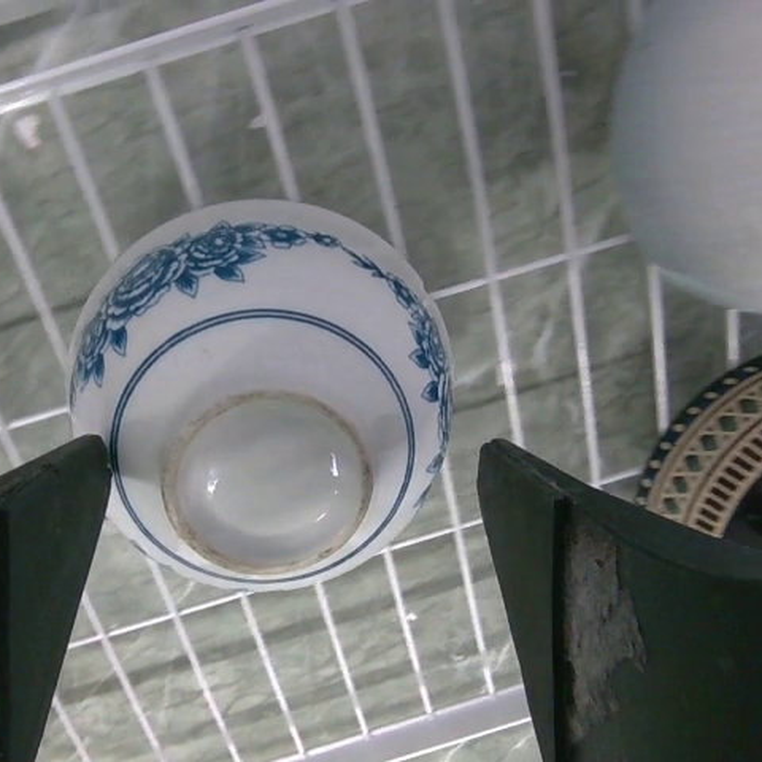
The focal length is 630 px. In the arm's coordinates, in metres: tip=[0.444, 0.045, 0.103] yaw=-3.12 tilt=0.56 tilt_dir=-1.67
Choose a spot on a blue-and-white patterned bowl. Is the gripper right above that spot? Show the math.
Blue-and-white patterned bowl: at (261, 353)
Where the gripper would land: (303, 447)
Error right in the picture ≈ -0.010 m
Error up in the picture ≈ 0.023 m
Picture right, in the arm's axes = (cos(yaw), sin(yaw)) = (cos(-3.12), sin(-3.12)) = (-1.000, -0.022)
Picture up, in the arm's axes = (-sin(yaw), cos(yaw)) = (0.022, -1.000)
Move = error right × picture right + error up × picture up = -0.010 × (-1.000, -0.022) + 0.023 × (0.022, -1.000) = (0.011, -0.023) m
Goal = tip + move = (0.444, 0.045) + (0.011, -0.023) = (0.455, 0.022) m
Distance to move = √(0.011² + (-0.023)²) = 0.025 m
Lined up (within 0.02 m)? 0.025 ≥ 0.02, so no
